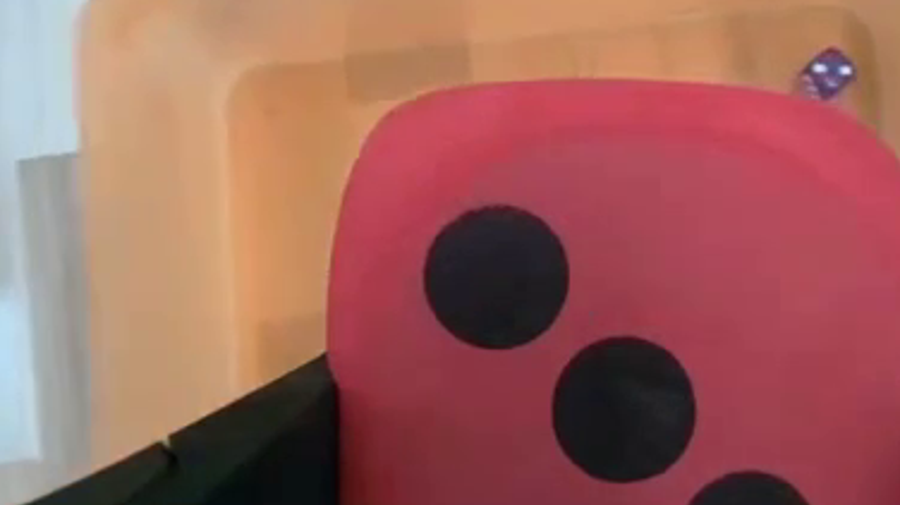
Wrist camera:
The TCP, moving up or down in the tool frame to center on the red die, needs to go 1.0cm up.
